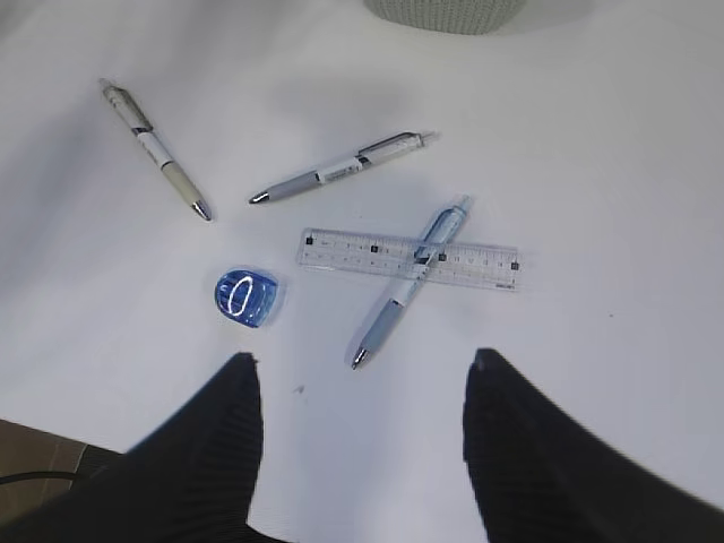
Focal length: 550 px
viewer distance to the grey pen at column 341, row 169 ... 16.3 in.
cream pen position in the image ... column 153, row 148
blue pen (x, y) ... column 410, row 284
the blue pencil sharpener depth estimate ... 15.4 in.
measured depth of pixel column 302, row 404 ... 15.4 in.
